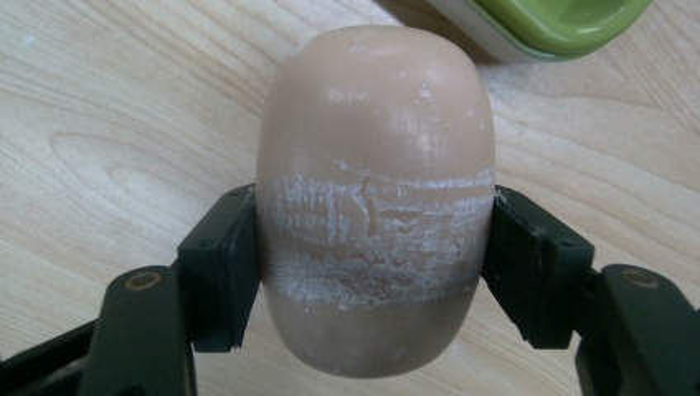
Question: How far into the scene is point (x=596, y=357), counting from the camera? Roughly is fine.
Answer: 7 cm

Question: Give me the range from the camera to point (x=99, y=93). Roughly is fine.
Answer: 12 cm

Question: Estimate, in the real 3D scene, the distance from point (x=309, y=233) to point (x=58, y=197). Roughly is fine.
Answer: 12 cm

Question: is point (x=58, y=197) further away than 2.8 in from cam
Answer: Yep

